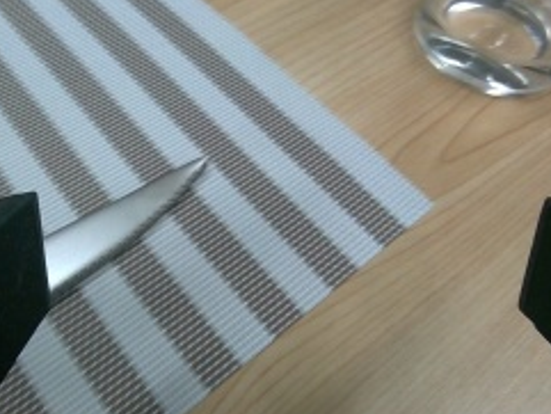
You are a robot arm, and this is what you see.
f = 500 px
pixel [209, 26] depth estimate	20.2 centimeters
estimated depth of pixel [508, 348]	14.8 centimeters
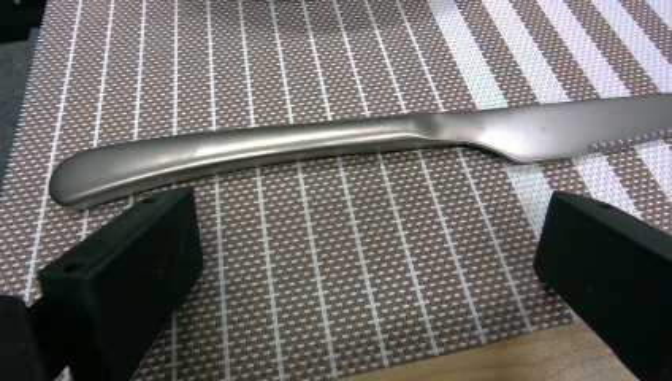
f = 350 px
pixel [294, 59] depth estimate	12.8 centimeters
estimated depth of pixel [49, 45]	13.1 centimeters
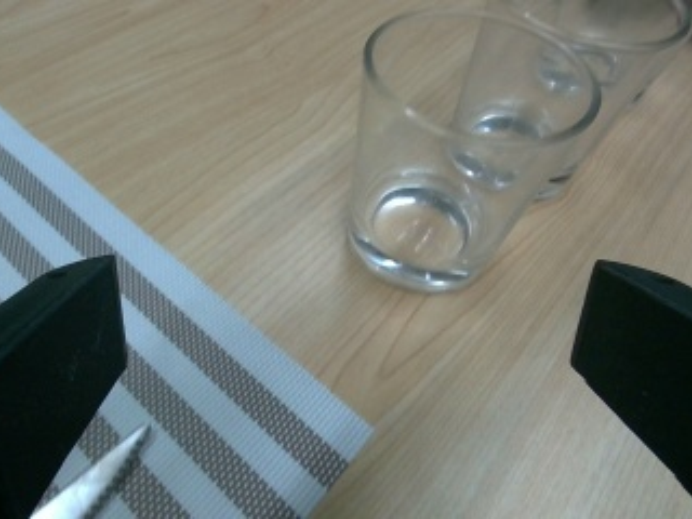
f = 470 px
pixel [554, 275] depth estimate	21.5 centimeters
estimated depth of pixel [223, 286]	19.2 centimeters
